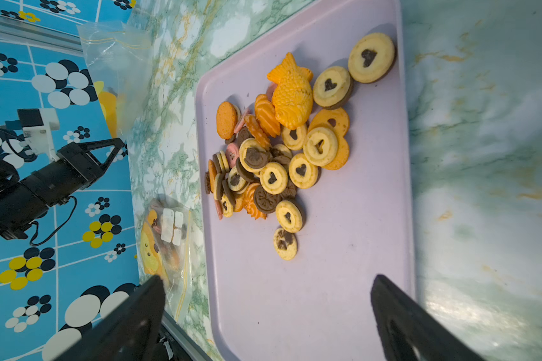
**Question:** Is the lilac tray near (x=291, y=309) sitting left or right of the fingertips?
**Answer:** right

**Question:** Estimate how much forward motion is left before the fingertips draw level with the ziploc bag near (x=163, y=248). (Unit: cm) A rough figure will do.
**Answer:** approx. 23cm

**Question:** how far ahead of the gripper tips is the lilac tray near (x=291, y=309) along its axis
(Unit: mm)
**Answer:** approx. 73mm

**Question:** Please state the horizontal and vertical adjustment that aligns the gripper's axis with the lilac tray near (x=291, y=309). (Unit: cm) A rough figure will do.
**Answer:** right: 3cm, then down: 14cm

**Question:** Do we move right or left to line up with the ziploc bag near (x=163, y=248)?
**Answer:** left

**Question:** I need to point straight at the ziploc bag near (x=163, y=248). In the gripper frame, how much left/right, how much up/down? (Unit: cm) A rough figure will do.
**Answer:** left: 19cm, then down: 22cm

